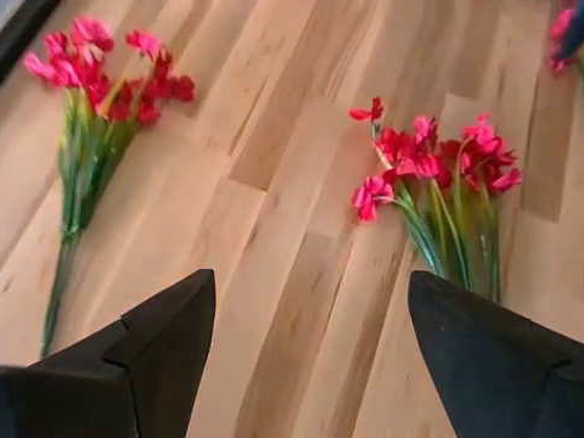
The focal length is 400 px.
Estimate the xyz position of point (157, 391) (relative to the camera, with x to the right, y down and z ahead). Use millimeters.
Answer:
(-23, 29, 66)

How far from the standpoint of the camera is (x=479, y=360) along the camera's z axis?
0.248ft

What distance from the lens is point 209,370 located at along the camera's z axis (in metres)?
0.308

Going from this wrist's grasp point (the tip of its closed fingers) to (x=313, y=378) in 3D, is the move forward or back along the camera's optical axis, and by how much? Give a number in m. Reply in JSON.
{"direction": "forward", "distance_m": 0.203}

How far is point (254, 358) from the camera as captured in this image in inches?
12.34

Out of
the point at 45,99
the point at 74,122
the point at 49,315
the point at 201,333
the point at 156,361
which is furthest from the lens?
the point at 45,99

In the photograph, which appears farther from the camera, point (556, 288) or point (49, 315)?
point (556, 288)

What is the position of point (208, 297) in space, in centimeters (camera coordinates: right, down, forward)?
(-2.1, 1.9, 9.6)

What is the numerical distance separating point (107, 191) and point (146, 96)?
0.307 feet

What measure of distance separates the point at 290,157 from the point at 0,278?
26.7 centimetres

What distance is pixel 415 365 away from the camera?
0.323 meters

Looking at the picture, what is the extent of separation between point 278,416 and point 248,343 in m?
0.059

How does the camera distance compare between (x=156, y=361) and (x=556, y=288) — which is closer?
(x=156, y=361)

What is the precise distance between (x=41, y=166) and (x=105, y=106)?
0.272 ft

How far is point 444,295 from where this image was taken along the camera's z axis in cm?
8.9

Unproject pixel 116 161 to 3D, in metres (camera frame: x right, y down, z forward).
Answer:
(-0.160, -0.052, 0.353)

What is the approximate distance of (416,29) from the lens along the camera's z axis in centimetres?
43.8

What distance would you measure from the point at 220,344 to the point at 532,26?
0.482 m

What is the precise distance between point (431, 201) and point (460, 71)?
6.54 inches

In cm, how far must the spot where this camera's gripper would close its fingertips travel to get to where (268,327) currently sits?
22.5

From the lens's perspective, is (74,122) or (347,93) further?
(347,93)

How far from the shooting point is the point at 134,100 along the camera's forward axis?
35.1 cm

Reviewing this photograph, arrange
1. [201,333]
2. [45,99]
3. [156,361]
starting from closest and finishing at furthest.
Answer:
1. [156,361]
2. [201,333]
3. [45,99]

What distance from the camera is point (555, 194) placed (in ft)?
1.265

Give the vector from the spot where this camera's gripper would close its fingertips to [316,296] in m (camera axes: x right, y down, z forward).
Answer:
(0.014, 0.045, 0.224)

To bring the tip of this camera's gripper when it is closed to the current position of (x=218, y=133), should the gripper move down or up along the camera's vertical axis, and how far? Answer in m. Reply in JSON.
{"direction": "up", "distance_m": 0.102}

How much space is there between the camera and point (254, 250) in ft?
1.122
